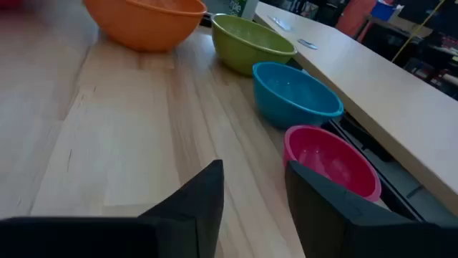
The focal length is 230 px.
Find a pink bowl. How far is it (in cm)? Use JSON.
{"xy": [330, 159], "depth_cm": 29.8}
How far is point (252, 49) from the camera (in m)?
0.405
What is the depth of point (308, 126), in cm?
29.1
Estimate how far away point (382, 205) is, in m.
0.297
